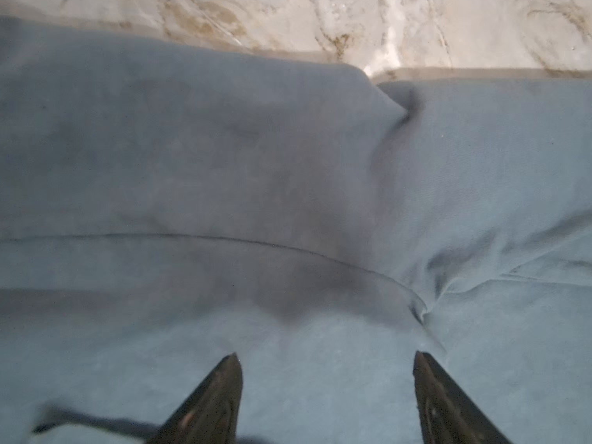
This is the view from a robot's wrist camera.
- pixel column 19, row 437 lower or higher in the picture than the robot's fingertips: lower
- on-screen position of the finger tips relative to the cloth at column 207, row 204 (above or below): below
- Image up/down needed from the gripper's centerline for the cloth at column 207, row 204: up
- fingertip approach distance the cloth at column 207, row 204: 6.0 centimetres
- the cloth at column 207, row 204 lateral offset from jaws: 6.0 centimetres left
